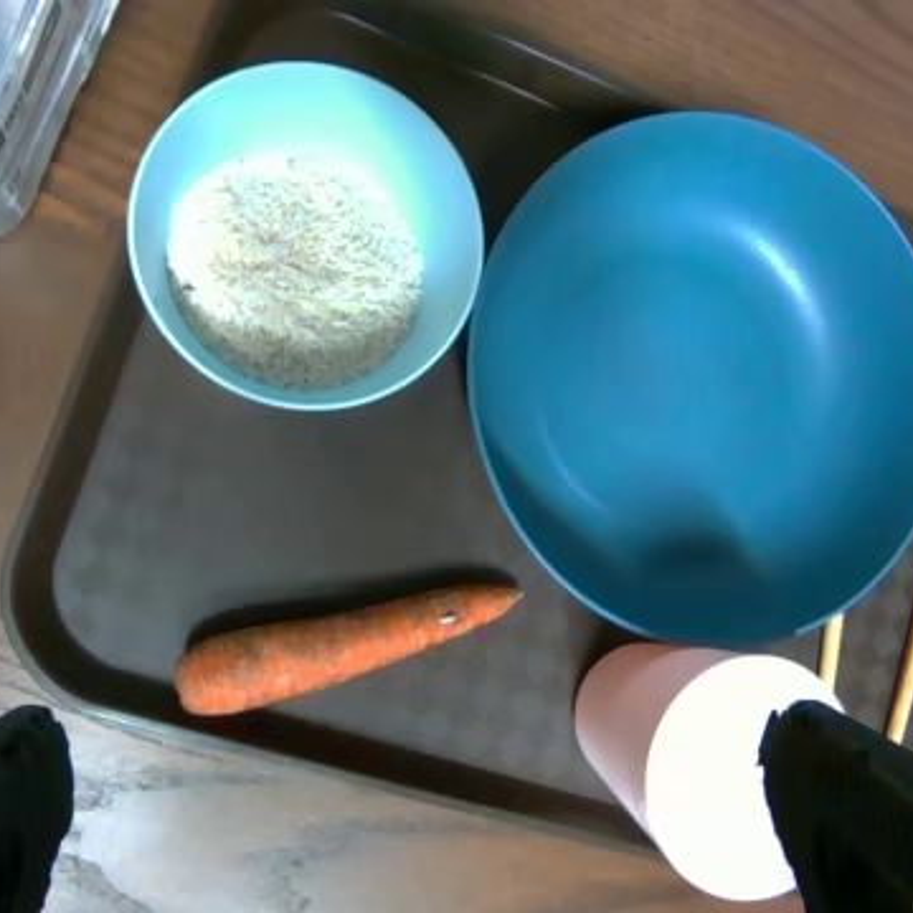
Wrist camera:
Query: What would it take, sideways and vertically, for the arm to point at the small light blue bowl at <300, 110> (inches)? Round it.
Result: 2 to the left, 2 up
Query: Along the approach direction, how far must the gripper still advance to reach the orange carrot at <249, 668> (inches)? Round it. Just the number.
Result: 6
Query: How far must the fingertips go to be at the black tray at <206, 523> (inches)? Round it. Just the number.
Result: 9
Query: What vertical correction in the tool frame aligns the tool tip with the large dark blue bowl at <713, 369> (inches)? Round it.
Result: 2 down
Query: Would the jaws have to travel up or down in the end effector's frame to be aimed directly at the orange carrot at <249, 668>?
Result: down
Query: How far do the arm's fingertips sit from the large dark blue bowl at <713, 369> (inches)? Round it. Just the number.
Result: 12
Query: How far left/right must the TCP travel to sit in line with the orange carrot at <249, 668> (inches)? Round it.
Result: 2 to the left
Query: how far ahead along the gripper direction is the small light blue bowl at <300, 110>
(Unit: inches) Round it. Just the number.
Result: 10
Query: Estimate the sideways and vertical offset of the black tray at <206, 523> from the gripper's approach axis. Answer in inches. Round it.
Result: 3 to the left, 3 down
